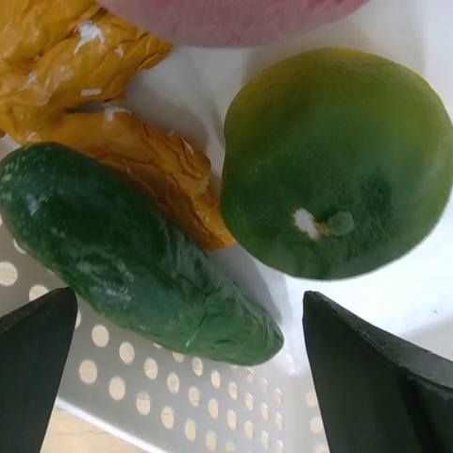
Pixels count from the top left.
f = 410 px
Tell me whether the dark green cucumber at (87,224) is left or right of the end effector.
Left

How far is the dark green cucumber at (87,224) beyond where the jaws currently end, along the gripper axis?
0.5 centimetres

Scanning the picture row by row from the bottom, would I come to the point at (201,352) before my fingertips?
Yes

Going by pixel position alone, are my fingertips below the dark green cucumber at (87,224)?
Yes

